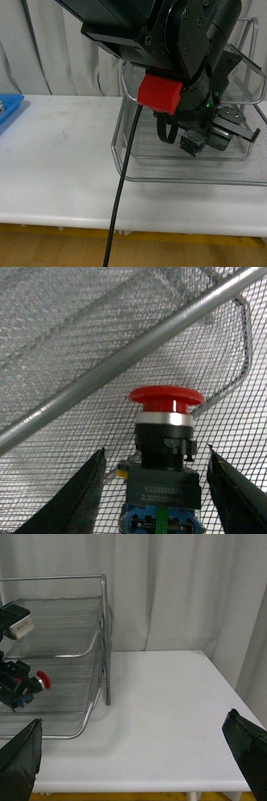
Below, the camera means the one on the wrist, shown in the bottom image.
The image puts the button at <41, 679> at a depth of 37.0 centimetres.
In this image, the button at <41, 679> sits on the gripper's left.
